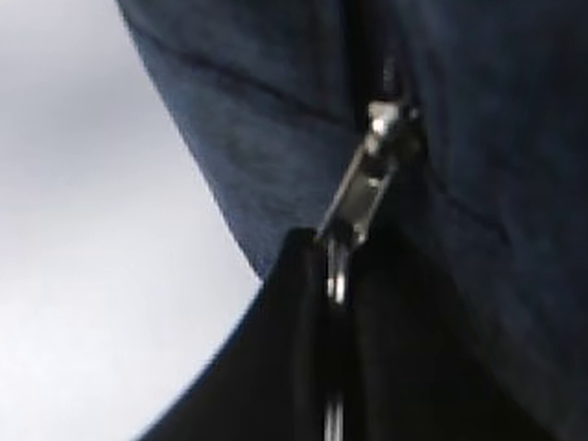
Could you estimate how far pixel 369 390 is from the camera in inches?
3.30

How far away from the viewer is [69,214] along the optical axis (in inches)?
8.16

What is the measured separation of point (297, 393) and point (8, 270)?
0.445ft

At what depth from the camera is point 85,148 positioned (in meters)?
0.215

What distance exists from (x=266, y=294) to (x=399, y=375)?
0.070 feet

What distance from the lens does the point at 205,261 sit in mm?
197

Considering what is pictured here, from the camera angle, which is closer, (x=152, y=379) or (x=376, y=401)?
(x=376, y=401)

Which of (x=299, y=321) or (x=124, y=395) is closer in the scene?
(x=299, y=321)

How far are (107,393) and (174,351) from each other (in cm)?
1.5

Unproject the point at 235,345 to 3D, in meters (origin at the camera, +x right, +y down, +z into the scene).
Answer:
(-0.006, 0.012, 0.089)

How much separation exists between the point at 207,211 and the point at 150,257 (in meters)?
0.016

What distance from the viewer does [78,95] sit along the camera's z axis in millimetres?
223

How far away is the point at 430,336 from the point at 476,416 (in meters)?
0.014

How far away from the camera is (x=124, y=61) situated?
0.225 meters

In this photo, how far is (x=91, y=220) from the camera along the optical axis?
20.6 centimetres

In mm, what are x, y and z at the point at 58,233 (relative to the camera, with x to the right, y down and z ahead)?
(-52, 2, 206)

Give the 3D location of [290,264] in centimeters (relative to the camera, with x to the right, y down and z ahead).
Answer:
(0.0, 0.5, 10.7)

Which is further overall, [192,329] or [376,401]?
[192,329]

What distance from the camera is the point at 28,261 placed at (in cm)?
20.4

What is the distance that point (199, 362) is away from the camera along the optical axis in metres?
0.187

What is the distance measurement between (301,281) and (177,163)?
112 mm
